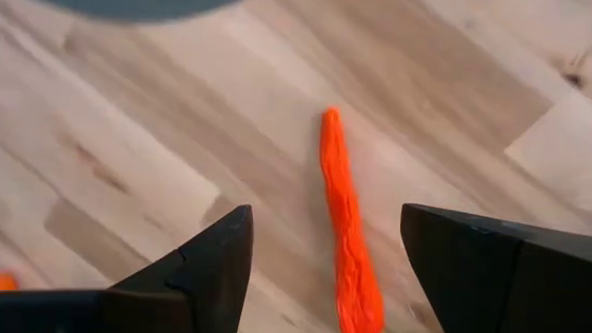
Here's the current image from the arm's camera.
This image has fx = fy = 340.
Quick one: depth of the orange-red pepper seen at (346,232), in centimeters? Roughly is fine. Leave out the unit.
20

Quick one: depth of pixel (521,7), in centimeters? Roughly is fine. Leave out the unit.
17

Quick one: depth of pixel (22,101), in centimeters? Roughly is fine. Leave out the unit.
25

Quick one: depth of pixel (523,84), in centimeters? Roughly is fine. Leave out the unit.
18

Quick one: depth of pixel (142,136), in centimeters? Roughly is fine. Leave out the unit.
24

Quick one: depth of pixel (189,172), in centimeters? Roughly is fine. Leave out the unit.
24

